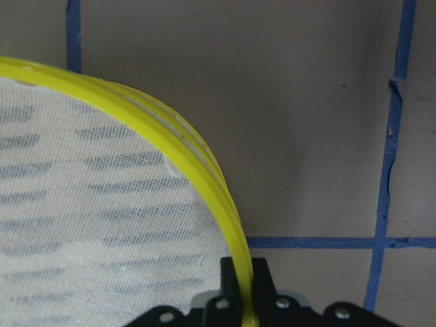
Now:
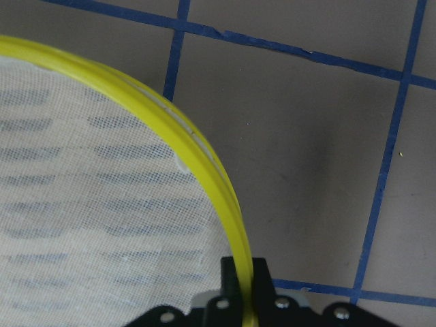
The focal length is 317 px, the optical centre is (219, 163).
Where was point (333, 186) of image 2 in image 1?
out of view
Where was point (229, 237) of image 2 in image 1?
moved
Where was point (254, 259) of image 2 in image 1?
on the gripper
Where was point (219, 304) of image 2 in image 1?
on the gripper
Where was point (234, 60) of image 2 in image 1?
out of view
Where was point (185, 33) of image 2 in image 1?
out of view
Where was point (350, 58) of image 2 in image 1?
out of view
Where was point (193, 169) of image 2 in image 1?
moved
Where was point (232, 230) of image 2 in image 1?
moved
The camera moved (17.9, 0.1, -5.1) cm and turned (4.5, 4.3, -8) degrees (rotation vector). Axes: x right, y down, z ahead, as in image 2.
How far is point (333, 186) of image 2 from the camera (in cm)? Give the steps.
Same point in image 1: out of view, so can't triangulate
Depth by eye ≈ 32.7 cm
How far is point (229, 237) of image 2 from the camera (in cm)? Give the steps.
Same point in image 1: it moved, so can't triangulate
Depth by eye ≈ 13.3 cm
